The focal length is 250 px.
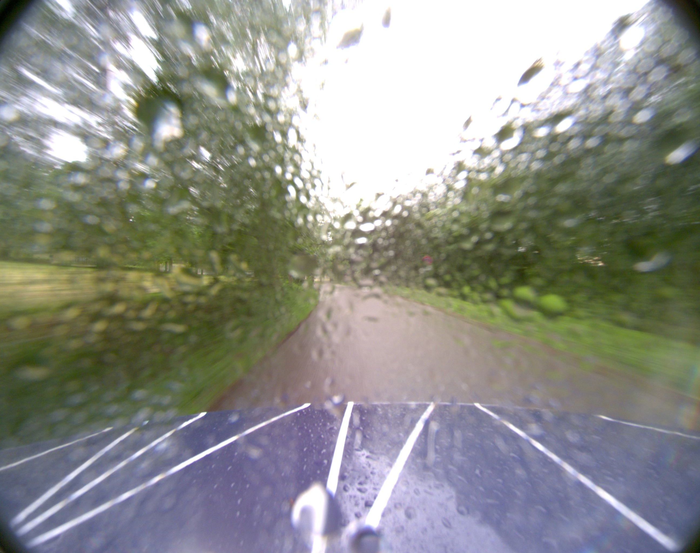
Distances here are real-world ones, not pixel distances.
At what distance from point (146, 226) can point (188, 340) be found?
51805 millimetres

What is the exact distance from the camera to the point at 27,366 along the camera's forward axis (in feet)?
10.2

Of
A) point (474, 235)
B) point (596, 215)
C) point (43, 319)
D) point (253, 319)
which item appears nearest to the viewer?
point (43, 319)

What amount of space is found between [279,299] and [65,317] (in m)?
7.27

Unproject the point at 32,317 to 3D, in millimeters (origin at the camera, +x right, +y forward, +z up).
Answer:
(-8063, 6223, -979)

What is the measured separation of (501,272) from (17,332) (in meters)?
22.2

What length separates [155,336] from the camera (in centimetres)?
551

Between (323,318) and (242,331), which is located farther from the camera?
(323,318)

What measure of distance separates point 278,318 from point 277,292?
3.63m

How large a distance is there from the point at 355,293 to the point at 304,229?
1501cm

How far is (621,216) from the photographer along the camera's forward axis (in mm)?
9574

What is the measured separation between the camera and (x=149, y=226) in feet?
144

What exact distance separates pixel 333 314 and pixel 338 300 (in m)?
5.67

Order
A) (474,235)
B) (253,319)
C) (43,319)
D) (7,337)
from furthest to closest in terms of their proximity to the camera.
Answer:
1. (474,235)
2. (253,319)
3. (43,319)
4. (7,337)

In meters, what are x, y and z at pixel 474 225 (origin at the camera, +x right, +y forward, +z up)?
(8.37, 16.72, 3.64)

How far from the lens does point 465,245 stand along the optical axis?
21192mm

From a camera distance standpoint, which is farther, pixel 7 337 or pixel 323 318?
pixel 323 318

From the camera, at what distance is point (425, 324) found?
339 inches

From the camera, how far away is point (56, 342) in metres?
4.90

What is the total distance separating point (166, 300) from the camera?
9.27 m

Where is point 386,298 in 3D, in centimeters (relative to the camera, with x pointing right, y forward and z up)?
(260, 1795, -141)

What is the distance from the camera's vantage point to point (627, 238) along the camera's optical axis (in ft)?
32.1

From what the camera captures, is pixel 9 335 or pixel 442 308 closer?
pixel 9 335
